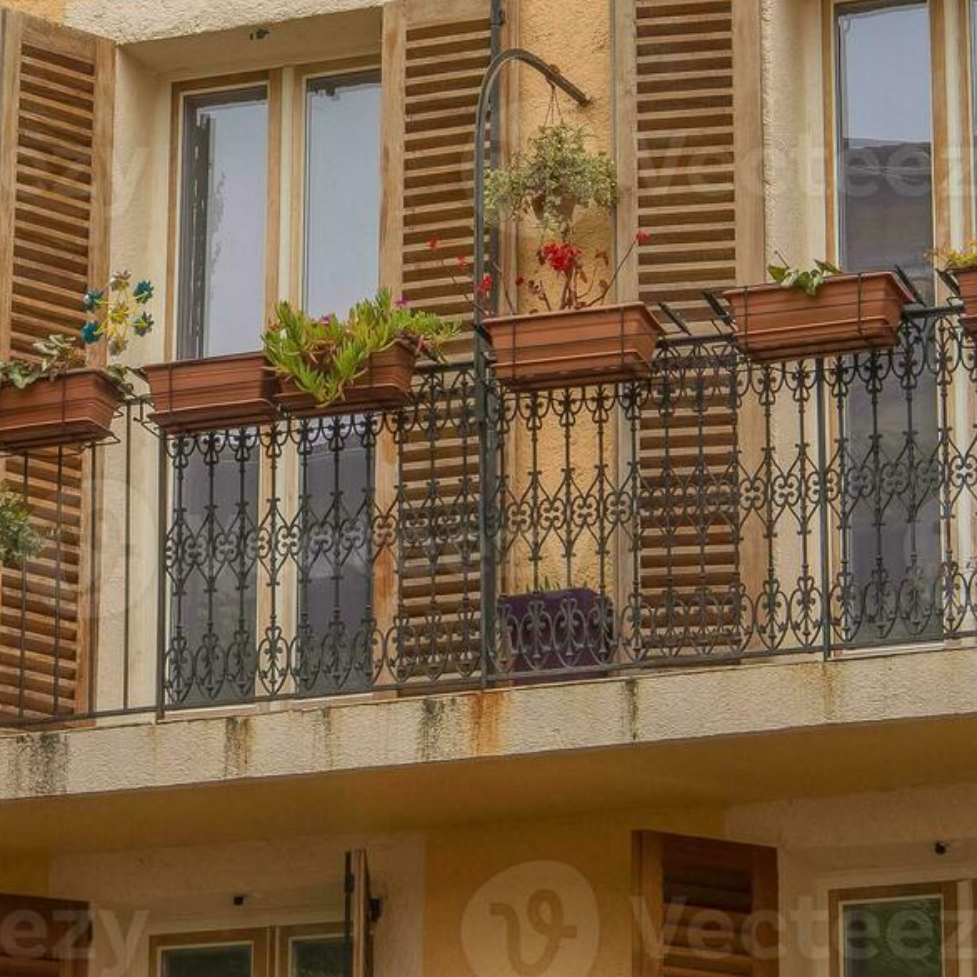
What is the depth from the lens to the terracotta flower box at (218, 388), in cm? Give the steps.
Opposite edges: (149, 399), (276, 384)
Actual span across the view ≈ 35.6 cm
Span in the image = √((276 - 149)² + (399 - 384)²) = 128 px
Focal length ≈ 4160 px
Depth = focal length · actual span / span in the image = 4160 · 35.6 / 128 = 1157.0 cm
